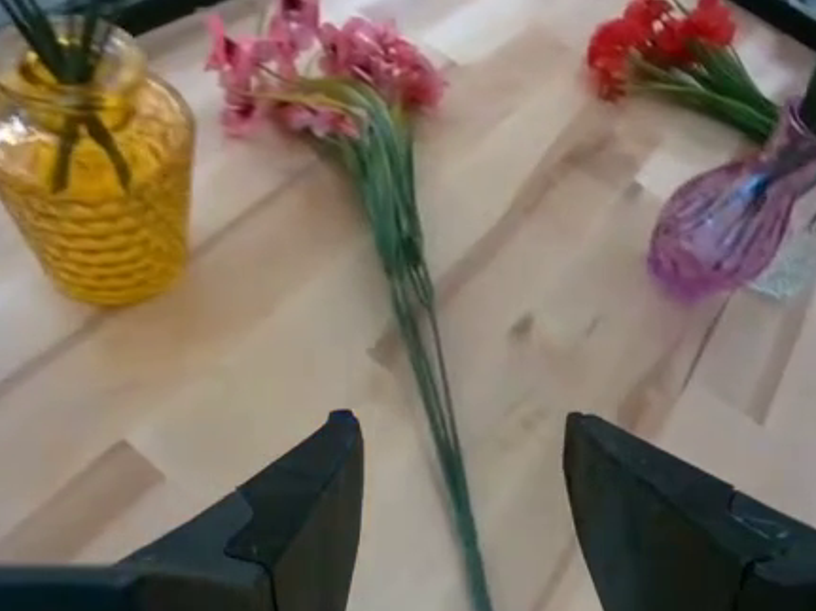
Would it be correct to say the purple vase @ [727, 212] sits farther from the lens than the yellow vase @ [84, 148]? yes
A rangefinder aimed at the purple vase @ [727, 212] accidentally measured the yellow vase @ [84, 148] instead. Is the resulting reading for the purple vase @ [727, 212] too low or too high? too low
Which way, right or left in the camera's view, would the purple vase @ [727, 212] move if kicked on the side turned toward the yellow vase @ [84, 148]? right
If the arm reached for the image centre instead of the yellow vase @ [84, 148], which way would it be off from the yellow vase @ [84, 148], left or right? right
